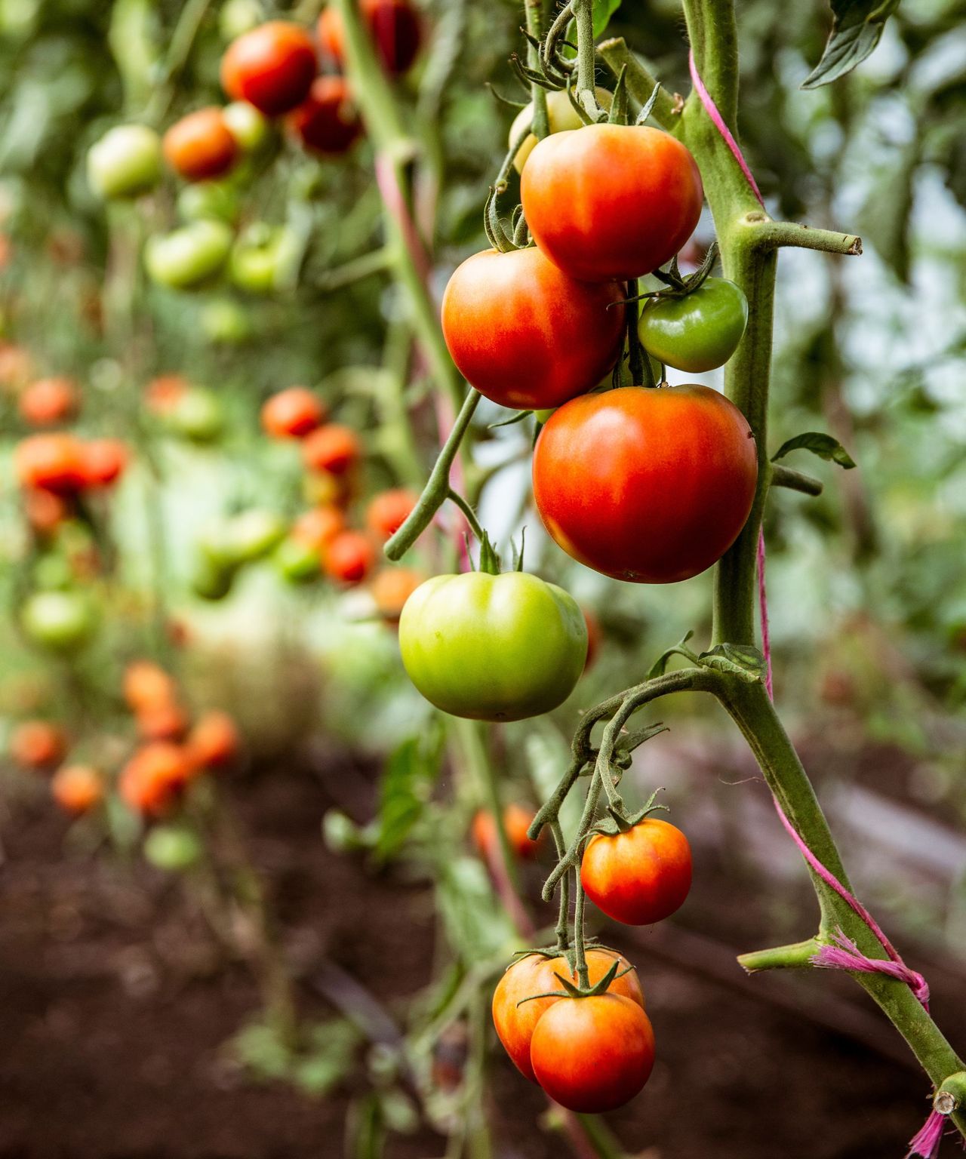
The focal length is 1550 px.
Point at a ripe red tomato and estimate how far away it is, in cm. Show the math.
Pixel: (646, 479)
Edges: (535, 486), (758, 471)
Span in pixels = sqrt((758 - 535)**2 + (486 - 471)**2) = 224 px
Physical span ~ 7.2 cm
Distance from the camera = focal length * physical span / span in pixels = 1550 * 7.2 / 224 = 49.8 cm
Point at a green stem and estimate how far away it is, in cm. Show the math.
Pixel: (434, 484)
Edges: (395, 560), (478, 391)
Span in pixels = sqrt((478 - 395)**2 + (560 - 391)**2) = 188 px
Physical span ~ 6.4 cm
Distance from the camera = focal length * physical span / span in pixels = 1550 * 6.4 / 188 = 52.8 cm
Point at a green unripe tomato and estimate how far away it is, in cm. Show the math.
Pixel: (492, 644)
Edges: (399, 634), (585, 653)
Span in pixels = sqrt((585 - 399)**2 + (653 - 634)**2) = 187 px
Physical span ~ 6.5 cm
Distance from the camera = focal length * physical span / span in pixels = 1550 * 6.5 / 187 = 53.9 cm
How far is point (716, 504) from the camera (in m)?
0.50
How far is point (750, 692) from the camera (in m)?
0.52
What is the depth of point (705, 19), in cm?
52.1
